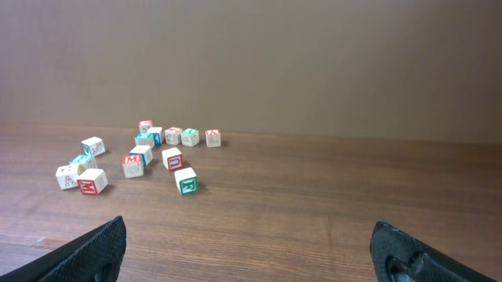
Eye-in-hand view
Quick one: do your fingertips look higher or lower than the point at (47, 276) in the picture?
higher
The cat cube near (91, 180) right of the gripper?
no
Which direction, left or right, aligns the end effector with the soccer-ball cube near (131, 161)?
left
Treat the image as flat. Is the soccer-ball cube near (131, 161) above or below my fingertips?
above
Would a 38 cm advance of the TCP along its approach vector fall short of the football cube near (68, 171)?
no
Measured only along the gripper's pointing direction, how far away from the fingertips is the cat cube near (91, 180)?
approximately 26.8 cm
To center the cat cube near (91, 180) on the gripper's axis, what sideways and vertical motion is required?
25.4 cm left; 15.6 cm down
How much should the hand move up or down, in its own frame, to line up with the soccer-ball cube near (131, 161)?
15.3 cm down
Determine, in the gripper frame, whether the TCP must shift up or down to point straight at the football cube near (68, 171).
down
